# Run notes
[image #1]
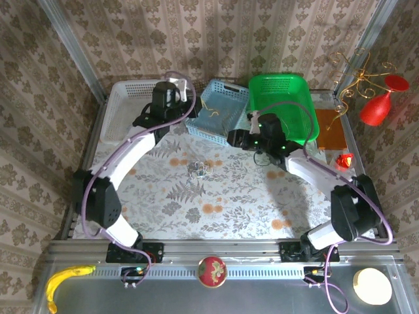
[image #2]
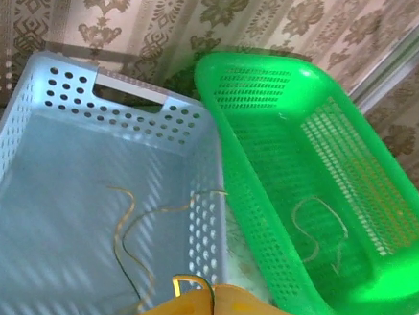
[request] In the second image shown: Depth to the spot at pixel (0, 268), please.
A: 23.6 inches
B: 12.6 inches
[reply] B
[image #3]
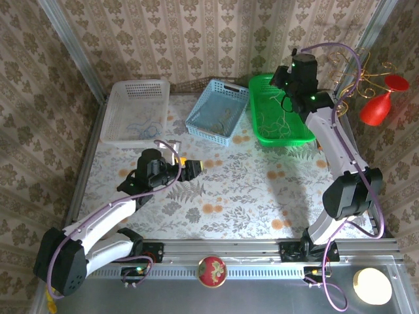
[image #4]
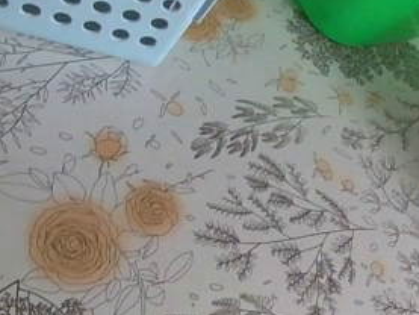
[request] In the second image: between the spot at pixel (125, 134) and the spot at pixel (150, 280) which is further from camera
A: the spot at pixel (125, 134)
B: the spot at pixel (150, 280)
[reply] A
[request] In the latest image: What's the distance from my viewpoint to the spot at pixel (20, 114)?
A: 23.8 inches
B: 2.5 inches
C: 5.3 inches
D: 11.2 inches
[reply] D
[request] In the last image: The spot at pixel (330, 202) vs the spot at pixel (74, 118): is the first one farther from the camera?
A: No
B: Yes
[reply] B
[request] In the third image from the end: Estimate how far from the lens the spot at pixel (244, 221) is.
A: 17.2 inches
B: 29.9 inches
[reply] A
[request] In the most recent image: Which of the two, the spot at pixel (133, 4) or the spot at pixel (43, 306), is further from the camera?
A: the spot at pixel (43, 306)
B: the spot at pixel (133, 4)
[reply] B
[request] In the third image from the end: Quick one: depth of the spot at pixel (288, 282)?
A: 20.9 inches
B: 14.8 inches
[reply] B
